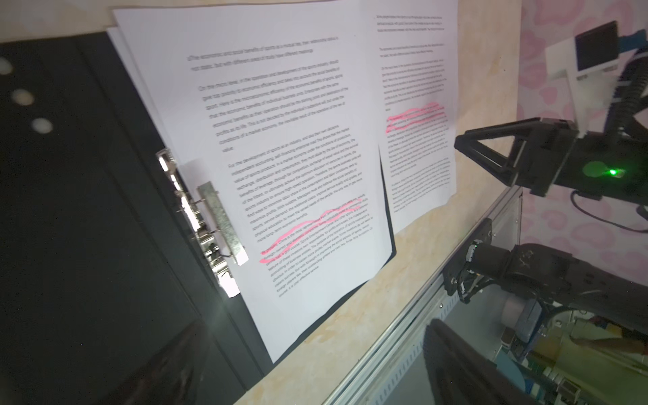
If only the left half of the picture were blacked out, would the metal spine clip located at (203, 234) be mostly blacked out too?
yes

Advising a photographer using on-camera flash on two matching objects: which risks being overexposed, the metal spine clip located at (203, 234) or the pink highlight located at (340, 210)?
the metal spine clip

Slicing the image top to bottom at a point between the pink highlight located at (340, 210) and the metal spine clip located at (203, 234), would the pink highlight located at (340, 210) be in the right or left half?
right

